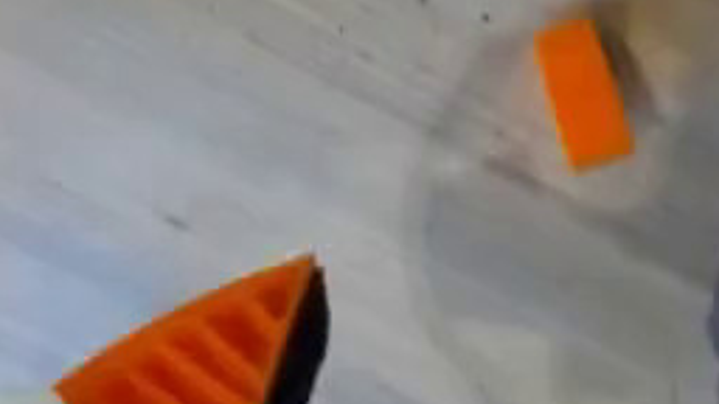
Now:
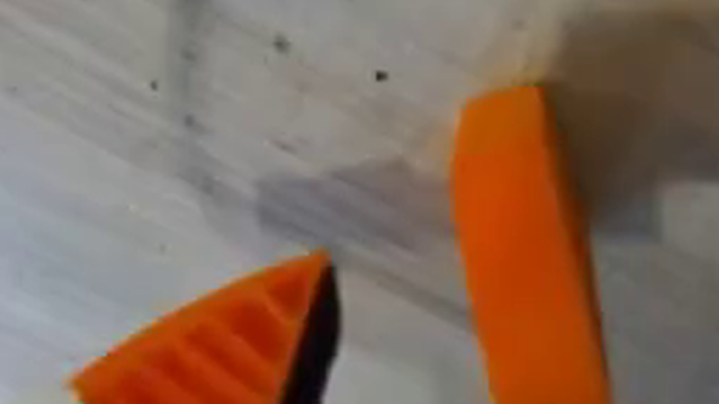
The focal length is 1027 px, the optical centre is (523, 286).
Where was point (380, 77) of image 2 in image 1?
[485, 18]
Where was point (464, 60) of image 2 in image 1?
[538, 5]
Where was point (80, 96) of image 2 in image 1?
[293, 38]
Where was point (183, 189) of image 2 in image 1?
[355, 100]
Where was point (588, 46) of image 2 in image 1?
out of view
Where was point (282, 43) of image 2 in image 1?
out of view
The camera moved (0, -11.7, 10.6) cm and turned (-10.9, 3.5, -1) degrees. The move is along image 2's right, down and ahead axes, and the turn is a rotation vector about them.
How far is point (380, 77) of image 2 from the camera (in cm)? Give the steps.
Same point in image 1: (485, 18)
Lens distortion: small
Corrected for the turn = (485, 18) rotated by (10.9, -3.5, 1) degrees = (424, -207)
Parallax in y = -207 − 77 = -284 px
Pixels from centre = -207 − 286 = -493 px
Depth = (focal length × move down − pixels from centre × move ahead) ÷ parallax = (1027 × (-11.7) − (-493) × 10.6) ÷ (-284) = (-12015.9 − (-5225.8)) ÷ (-284) = -6790.1 ÷ (-284) = 23.9 cm
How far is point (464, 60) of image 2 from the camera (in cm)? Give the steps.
Same point in image 1: (538, 5)
Lens distortion: small
Corrected for the turn = (538, 5) rotated by (10.9, -3.5, 1) degrees = (481, -220)
Parallax in y = -220 − 60 = -280 px
Pixels from centre = -220 − 286 = -506 px
Depth = (focal length × move down − pixels from centre × move ahead) ÷ parallax = (1027 × (-11.7) − (-506) × 10.6) ÷ (-280) = (-12015.9 − (-5363.6)) ÷ (-280) = -6652.3 ÷ (-280) = 23.8 cm
